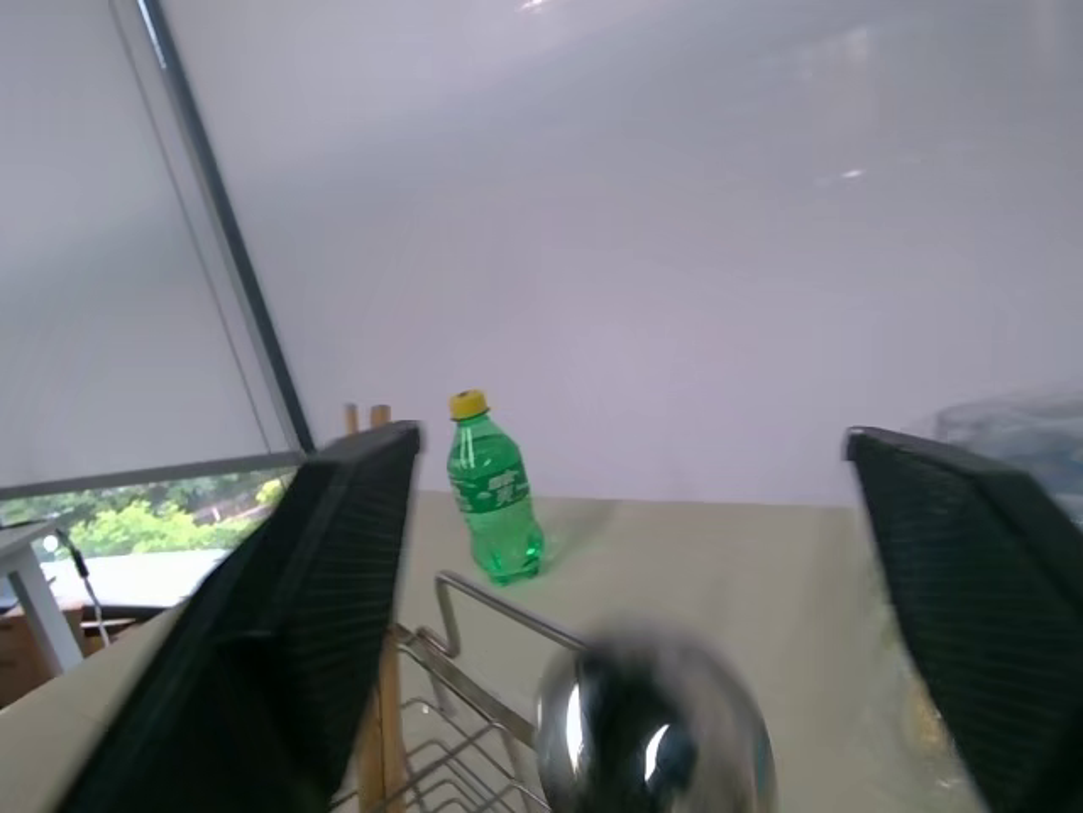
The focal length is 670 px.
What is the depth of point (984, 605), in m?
0.071
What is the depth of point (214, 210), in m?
1.096
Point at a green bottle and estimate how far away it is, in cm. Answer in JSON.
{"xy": [486, 473], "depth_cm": 56.7}
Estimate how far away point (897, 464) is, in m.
0.088
